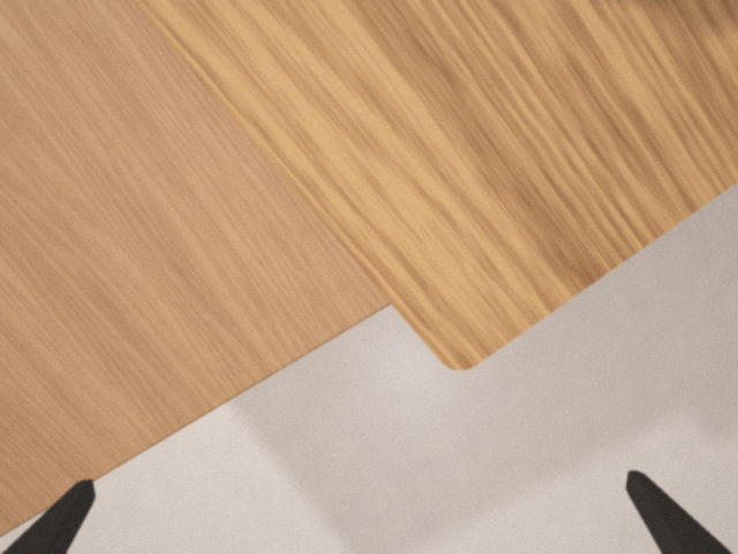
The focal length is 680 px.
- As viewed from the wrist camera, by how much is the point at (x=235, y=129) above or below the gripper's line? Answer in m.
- up: 0.020 m
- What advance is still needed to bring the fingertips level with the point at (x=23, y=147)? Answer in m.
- 0.266 m
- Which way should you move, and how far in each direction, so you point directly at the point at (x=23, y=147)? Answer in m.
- left: 0.177 m, up: 0.012 m
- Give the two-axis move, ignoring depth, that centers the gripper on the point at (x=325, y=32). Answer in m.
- left: 0.016 m, up: 0.068 m
